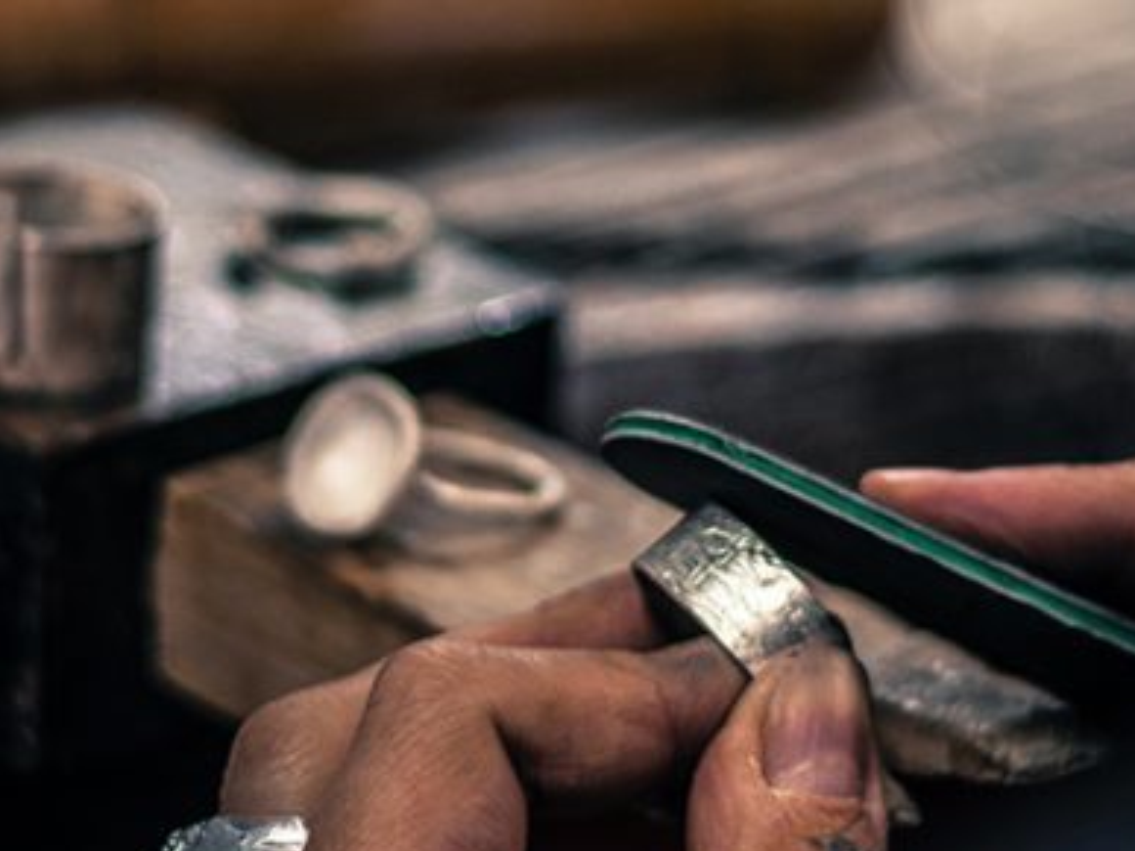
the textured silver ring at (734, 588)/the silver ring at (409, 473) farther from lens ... silver ring
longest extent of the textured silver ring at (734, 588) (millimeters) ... 21
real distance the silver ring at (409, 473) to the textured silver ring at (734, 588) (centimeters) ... 10.2
